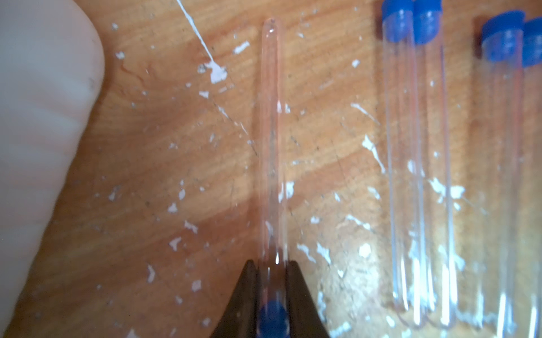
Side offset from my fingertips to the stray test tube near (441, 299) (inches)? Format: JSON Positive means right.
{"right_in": 3.4}
